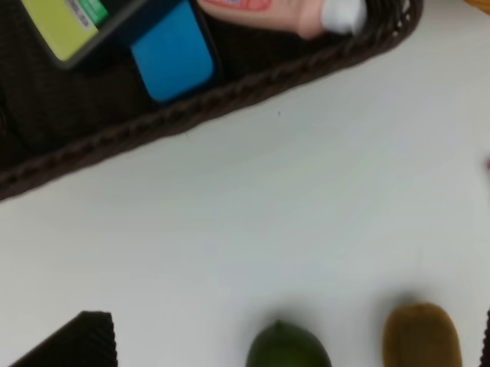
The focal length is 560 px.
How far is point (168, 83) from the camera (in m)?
0.354
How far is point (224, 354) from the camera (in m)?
0.390
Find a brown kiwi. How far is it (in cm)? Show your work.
Pixel: (421, 344)
Edge pixels: (383, 356), (460, 356)
Span in the image = 460 - 383 = 77 px
Actual span ~ 4.9 cm
Depth = focal length * actual span / span in the image = 560 * 4.9 / 77 = 35.6 cm
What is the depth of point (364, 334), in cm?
39.6
